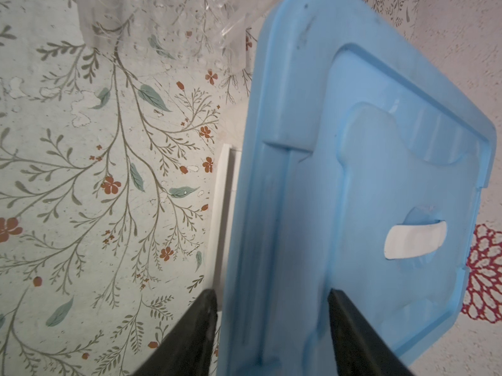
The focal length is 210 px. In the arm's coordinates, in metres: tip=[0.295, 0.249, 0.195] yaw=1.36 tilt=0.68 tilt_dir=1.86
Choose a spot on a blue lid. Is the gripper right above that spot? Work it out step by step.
Blue lid: at (371, 145)
Where the gripper would land: (270, 302)
Offset right in the picture: about 0.064 m
Offset up in the picture: about 0.065 m
Picture right, in the arm's axes = (cos(yaw), sin(yaw)) = (cos(1.36), sin(1.36)) = (0.209, 0.978)
Picture up, in the arm's axes = (-sin(yaw), cos(yaw)) = (-0.978, 0.209)
Move = offset right * picture right + offset up * picture up = 0.064 * (0.209, 0.978) + 0.065 * (-0.978, 0.209) = (-0.050, 0.076) m
Target = tip + move = (0.295, 0.249) + (-0.050, 0.076) = (0.245, 0.325) m
Length of the move = sqrt((-0.050)^2 + 0.076^2) = 0.091 m
Lined up (within 0.02 m)? 0.091 >= 0.02, so no
